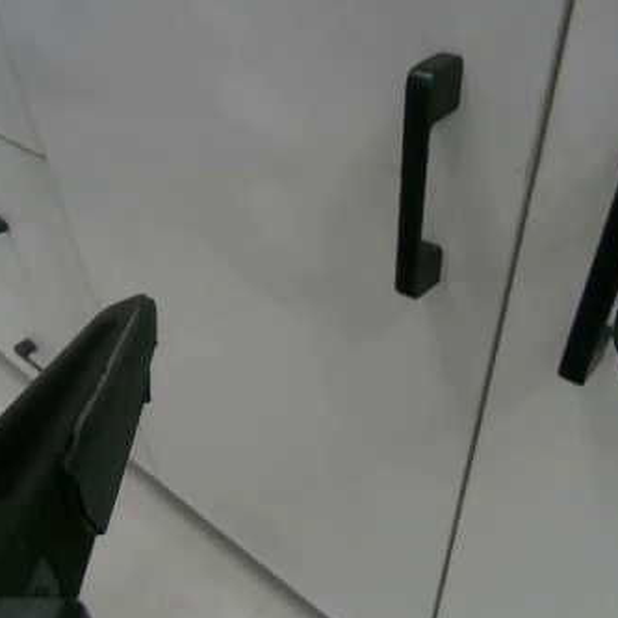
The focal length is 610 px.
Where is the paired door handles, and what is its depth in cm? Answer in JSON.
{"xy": [414, 177], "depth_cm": 24.7}
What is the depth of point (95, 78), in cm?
38.8
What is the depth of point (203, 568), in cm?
79.6
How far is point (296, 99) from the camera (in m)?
0.293
